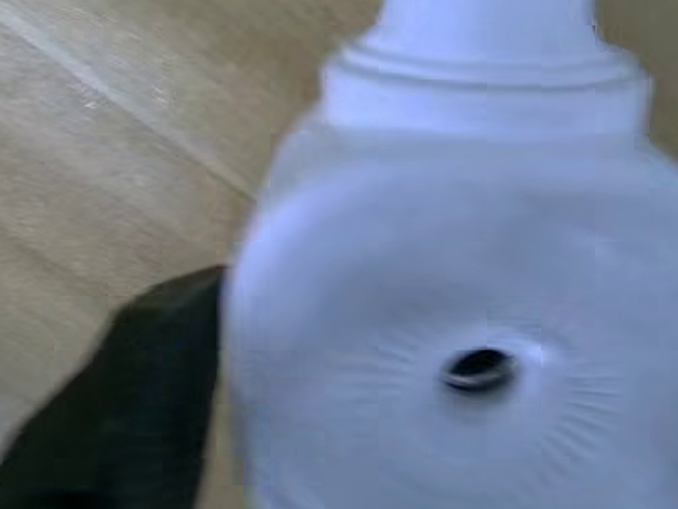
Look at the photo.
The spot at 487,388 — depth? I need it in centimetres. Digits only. 8.0
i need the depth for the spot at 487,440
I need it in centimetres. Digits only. 8.0
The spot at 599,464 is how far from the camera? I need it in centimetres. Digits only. 8.0
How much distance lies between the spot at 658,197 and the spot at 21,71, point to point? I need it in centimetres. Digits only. 9.1
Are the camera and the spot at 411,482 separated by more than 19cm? No
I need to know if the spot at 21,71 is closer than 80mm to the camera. No
